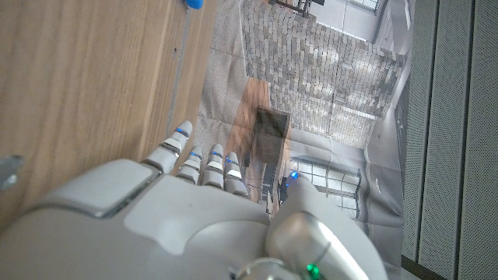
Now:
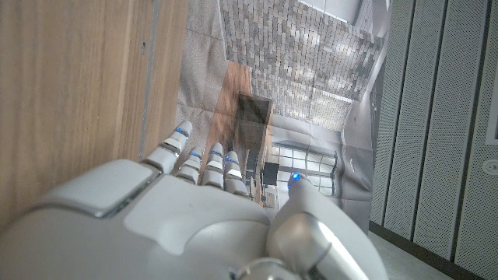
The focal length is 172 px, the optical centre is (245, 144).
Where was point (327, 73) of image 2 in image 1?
[348, 89]
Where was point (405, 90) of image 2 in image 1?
[432, 110]
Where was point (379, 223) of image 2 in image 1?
[413, 259]
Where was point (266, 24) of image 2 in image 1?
[285, 43]
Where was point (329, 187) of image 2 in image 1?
[353, 208]
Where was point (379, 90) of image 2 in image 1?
[404, 107]
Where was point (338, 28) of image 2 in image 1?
[358, 46]
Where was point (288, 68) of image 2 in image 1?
[306, 84]
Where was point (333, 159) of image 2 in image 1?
[357, 178]
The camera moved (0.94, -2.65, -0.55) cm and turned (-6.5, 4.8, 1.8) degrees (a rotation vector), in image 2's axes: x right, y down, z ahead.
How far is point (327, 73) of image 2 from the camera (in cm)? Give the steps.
Match in image 1: (348, 89)
Lens distortion: small, but non-square pixels can throw off triangulation
Depth ≈ 68.1 cm
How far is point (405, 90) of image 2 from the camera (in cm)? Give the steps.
Match in image 1: (432, 110)
Lens distortion: small
Corrected for the turn = (432, 110) rotated by (6.5, -4.8, -1.8) degrees = (407, 87)
Shift in y = 87 − 90 = -3 px, too small to triangulate
Depth ≈ 131.1 cm
